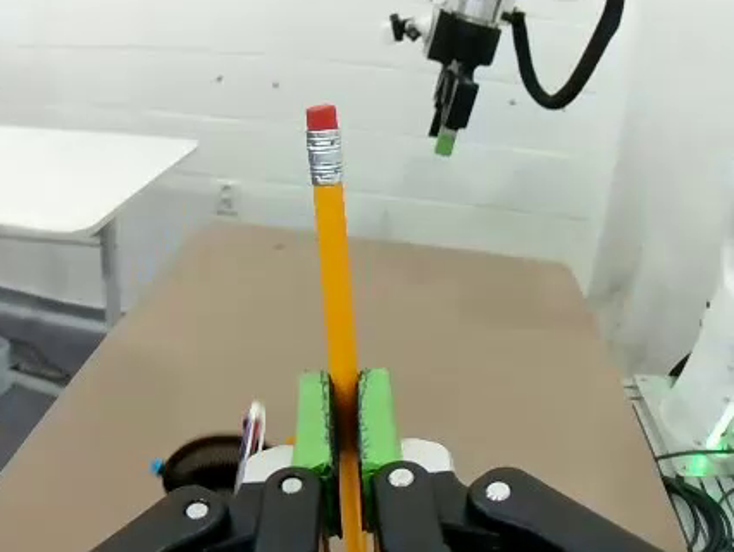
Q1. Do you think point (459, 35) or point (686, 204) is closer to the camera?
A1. point (459, 35)

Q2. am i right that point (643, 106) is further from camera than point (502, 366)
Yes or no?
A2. yes

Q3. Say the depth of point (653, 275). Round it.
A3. approx. 1.9 metres

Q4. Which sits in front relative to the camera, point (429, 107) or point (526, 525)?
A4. point (526, 525)

